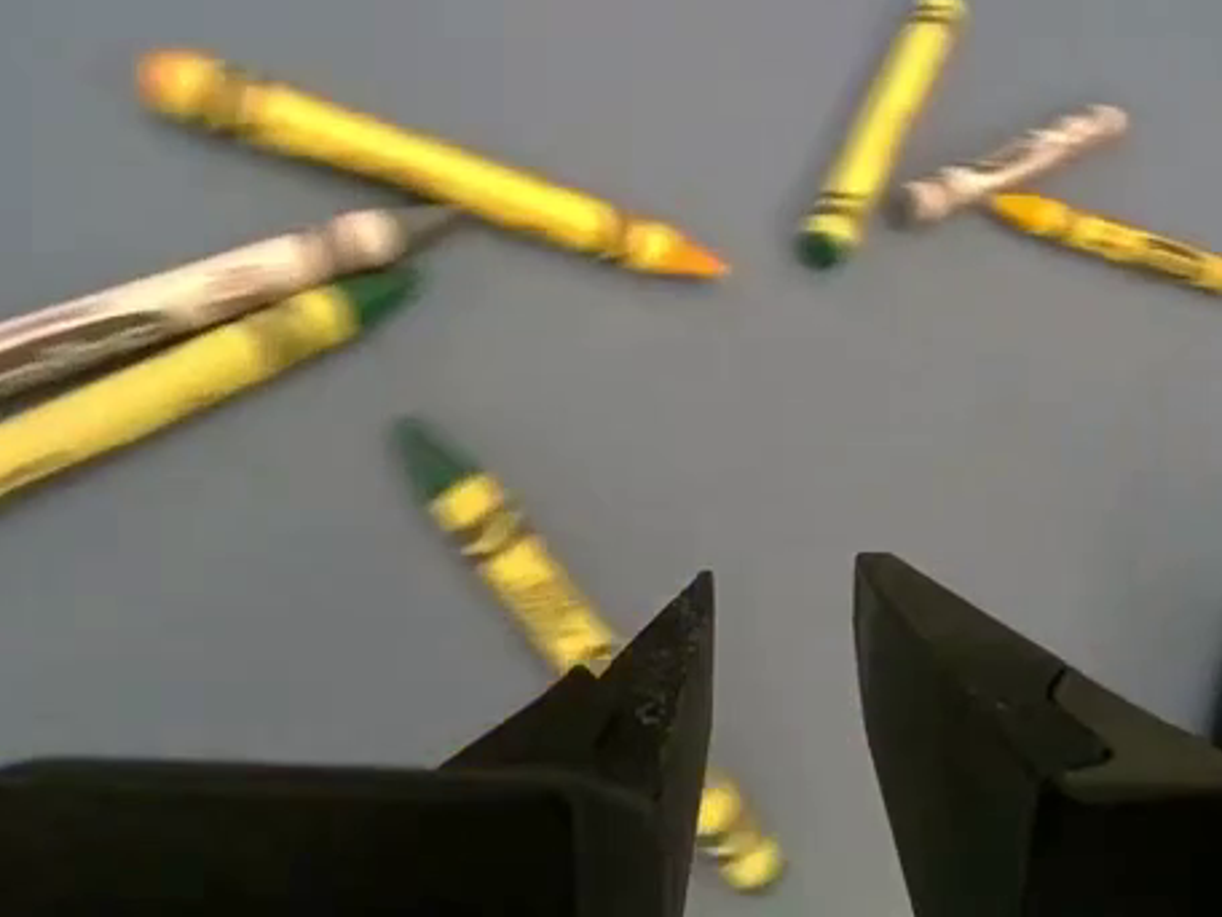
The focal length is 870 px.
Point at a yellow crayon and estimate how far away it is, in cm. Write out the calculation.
Pixel: (196, 89)
Opposite edges: (141, 70), (721, 260)
Span in pixels = √((721 - 141)² + (260 - 70)²) = 610 px
Real span ≈ 9.1 cm
Depth = focal length × real span / span in pixels = 870 × 9.1 / 610 = 13.0 cm
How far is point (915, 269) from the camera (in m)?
0.183
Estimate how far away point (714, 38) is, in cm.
17.0
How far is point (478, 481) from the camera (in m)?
0.128
